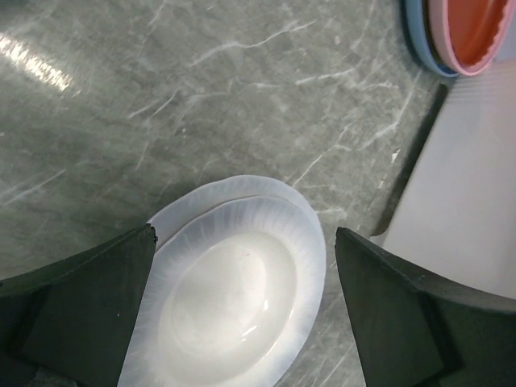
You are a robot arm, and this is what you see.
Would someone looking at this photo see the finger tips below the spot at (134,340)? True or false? false
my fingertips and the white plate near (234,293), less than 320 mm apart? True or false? true
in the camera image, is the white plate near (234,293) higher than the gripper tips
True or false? false
